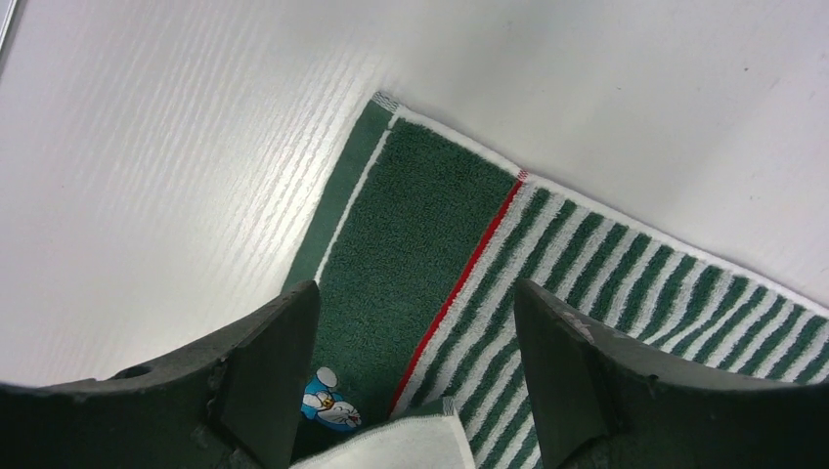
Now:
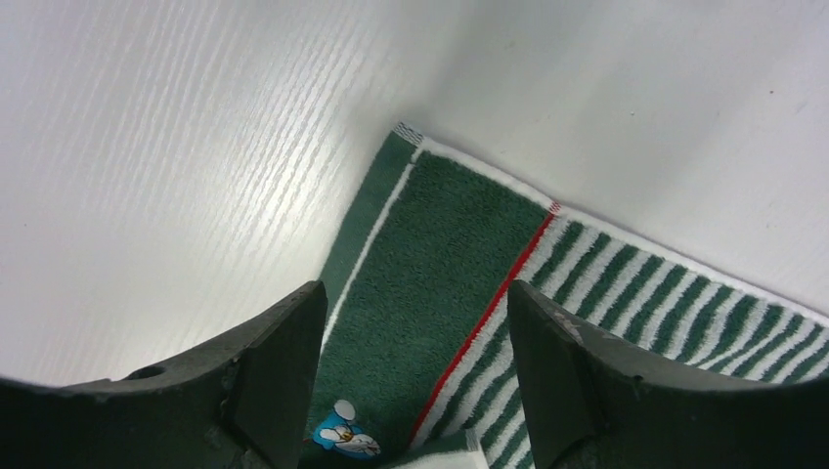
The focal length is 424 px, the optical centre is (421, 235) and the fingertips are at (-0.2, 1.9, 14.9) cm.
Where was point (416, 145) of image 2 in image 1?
[392, 112]
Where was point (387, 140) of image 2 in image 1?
[366, 108]
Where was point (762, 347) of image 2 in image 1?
[728, 318]
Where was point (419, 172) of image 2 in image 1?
[395, 138]
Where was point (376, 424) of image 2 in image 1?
[357, 392]
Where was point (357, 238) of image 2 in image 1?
[338, 201]
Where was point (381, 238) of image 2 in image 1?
[361, 201]
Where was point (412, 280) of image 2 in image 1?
[389, 244]
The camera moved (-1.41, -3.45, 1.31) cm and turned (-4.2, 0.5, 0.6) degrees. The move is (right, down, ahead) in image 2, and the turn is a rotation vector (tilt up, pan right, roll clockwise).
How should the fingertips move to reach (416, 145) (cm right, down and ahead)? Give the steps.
Match in image 1: (392, 112)
Lens distortion: small
Corrected for the turn = (392, 112) rotated by (4.2, -0.5, -0.6) degrees = (386, 78)
Parallax in y = 78 - 145 = -67 px
Pixels from centre = 78 - 235 = -157 px
Depth = (focal length * move down - pixels from centre * move ahead) / parallax = (424 * (-3.45) - (-157) * 1.31) / (-67) = (-1462.8 - (-205.67)) / (-67) = -1257.13 / (-67) = 18.8 cm
Right of the camera = (x - centre x) * depth / focal length = (416 - 421) * 18.8 / 424 = -0.2 cm
Down from the camera = (y - centre y) * depth / focal length = (145 - 235) * 18.8 / 424 = -4.0 cm
From the fingertips = (right, down, depth) - fingertips = (-0.2, -4.0, 18.8) - (-0.2, 1.9, 14.9) = (0.0, -5.9, 3.9) cm
If I closed now, would that point be between the fingertips? no
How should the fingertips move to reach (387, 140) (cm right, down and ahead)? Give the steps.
Match in image 1: (366, 108)
Lens distortion: small
Corrected for the turn = (366, 108) rotated by (4.2, -0.5, -0.6) degrees = (359, 74)
Parallax in y = 74 - 140 = -66 px
Pixels from centre = 74 - 235 = -161 px
Depth = (focal length * move down - pixels from centre * move ahead) / parallax = (424 * (-3.45) - (-161) * 1.31) / (-66) = (-1462.8 - (-210.91)) / (-66) = -1251.89 / (-66) = 19.0 cm
Right of the camera = (x - centre x) * depth / focal length = (387 - 421) * 19.0 / 424 = -1.5 cm
Down from the camera = (y - centre y) * depth / focal length = (140 - 235) * 19.0 / 424 = -4.3 cm
From the fingertips = (right, down, depth) - fingertips = (-1.5, -4.3, 19.0) - (-0.2, 1.9, 14.9) = (-1.3, -6.2, 4.1) cm
If I closed now, would that point be between the fingertips? no
